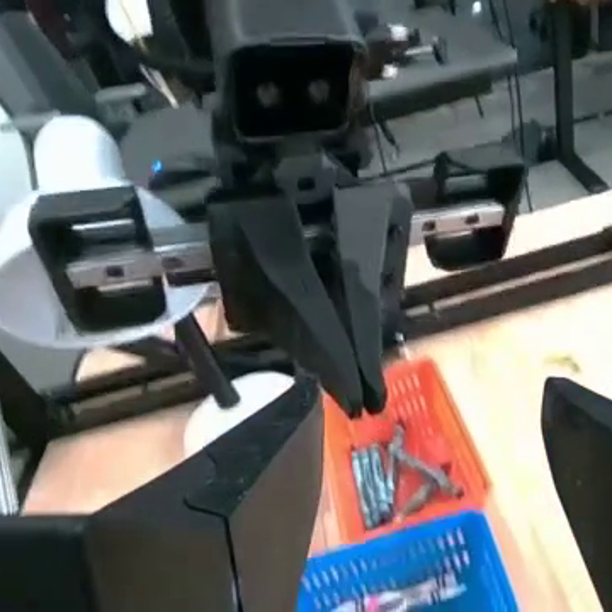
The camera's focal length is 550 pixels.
Forward distance along the gripper's axis, fingertips to the blue basket located at 441,546?
Options: 20.6 centimeters | 13.3 centimeters
=> 20.6 centimeters
Would the jaws have to travel up or down in the wrist-cam image to be aimed directly at the orange basket located at 422,408?
Options: down | up
=> down
To have my jaws aim straight at the blue basket located at 441,546, which way in my camera view: up or down?
Options: up | down
=> down
What's the approach-axis offset to the orange basket located at 422,408 from the fingertips?
Options: 16.1 centimeters | 35.1 centimeters | 7.4 centimeters | 3.4 centimeters
=> 35.1 centimeters
